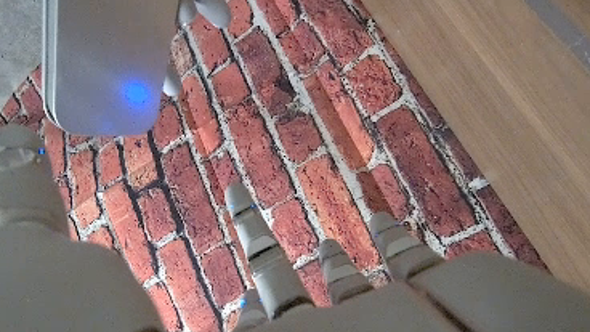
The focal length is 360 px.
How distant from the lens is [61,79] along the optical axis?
0.554 ft

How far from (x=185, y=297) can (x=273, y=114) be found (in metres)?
0.324

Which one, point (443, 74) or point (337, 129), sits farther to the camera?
point (337, 129)

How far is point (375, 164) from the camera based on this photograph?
556 mm

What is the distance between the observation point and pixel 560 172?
1.172 ft

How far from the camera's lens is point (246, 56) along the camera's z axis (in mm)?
689

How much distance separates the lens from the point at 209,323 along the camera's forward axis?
0.554 metres

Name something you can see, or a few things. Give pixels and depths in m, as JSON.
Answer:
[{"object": "tin", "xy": [113, 20], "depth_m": 0.172}]

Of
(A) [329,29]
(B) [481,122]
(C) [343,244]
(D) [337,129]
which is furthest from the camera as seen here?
(A) [329,29]

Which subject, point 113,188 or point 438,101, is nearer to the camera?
point 438,101

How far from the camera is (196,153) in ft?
2.062

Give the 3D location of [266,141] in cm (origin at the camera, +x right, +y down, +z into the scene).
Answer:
(-5.0, -3.4, 60.5)

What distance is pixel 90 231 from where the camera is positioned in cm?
62.7

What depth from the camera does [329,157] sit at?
1.867 ft

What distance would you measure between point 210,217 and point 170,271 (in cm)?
11.4

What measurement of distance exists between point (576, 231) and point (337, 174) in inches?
10.93

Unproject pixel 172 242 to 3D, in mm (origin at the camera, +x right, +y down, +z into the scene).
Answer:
(-215, 123, 589)

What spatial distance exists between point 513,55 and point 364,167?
24.4 centimetres
